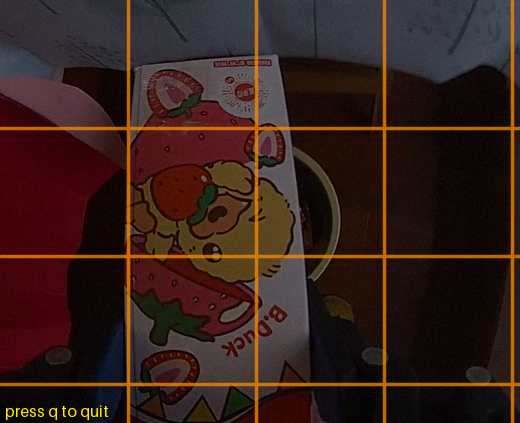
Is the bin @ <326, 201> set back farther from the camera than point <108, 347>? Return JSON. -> {"answer": true}
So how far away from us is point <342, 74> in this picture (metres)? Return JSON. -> {"answer_m": 0.587}
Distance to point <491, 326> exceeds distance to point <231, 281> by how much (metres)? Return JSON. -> {"answer_m": 0.554}
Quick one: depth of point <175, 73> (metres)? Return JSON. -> {"answer_m": 0.122}
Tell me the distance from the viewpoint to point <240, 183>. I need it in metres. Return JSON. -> {"answer_m": 0.111}
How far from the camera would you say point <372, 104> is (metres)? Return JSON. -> {"answer_m": 0.733}
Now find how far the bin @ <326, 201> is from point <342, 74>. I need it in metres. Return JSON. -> {"answer_m": 0.225}
